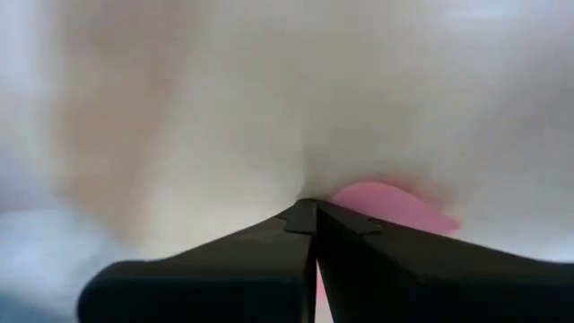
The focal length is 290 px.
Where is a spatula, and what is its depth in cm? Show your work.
Position in the image: (394, 202)
Edge pixels: (342, 188), (458, 225)
Apparent size = √((458 − 342)² + (225 − 188)²) = 122 px
Actual size ≈ 3.7 cm
Distance from the camera = focal length × actual size / apparent size = 290 × 3.7 / 122 = 8.8 cm
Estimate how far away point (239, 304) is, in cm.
3.4
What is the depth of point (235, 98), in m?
0.070
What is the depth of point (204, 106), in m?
0.073
